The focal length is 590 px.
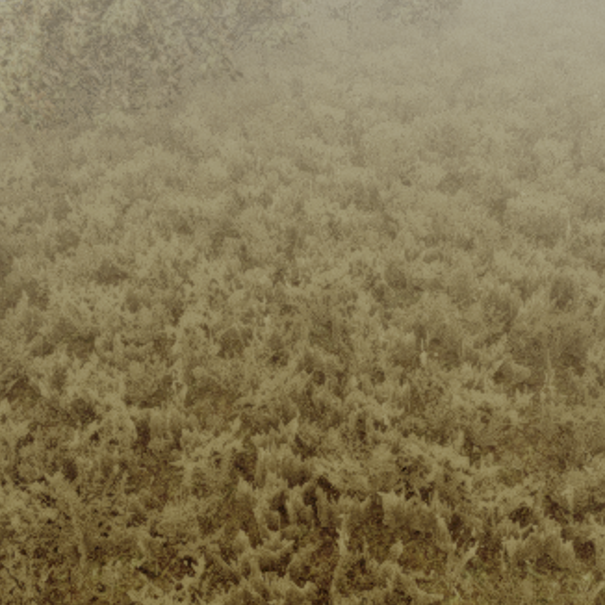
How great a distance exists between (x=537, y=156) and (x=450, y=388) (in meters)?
4.74

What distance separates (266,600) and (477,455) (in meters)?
1.94

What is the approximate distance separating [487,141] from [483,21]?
19.9 feet

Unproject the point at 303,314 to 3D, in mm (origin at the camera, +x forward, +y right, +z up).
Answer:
(5435, 3, -78)

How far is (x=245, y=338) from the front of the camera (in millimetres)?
5908

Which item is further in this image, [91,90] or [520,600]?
[91,90]

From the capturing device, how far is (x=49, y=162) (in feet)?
26.2

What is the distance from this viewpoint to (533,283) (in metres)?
6.06

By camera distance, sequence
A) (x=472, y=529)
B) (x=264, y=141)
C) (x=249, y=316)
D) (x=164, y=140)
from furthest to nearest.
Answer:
1. (x=164, y=140)
2. (x=264, y=141)
3. (x=249, y=316)
4. (x=472, y=529)

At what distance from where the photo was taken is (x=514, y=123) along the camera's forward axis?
835cm

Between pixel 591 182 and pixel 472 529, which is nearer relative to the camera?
pixel 472 529

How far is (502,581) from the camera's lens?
12.5 feet

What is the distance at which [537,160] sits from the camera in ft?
26.3

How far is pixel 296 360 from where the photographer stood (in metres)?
5.26

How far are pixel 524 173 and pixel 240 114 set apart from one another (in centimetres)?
438

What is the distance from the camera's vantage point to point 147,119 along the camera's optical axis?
345 inches

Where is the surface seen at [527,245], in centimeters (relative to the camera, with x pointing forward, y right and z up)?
(681, 257, 68)

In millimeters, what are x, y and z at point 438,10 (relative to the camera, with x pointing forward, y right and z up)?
(11877, 2865, 6179)

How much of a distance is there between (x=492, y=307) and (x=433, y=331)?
0.58 metres

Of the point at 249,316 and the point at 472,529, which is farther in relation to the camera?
the point at 249,316

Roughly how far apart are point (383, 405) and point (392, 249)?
204 centimetres

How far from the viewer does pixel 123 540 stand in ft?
14.3

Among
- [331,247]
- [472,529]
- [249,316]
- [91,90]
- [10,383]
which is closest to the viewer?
[472,529]
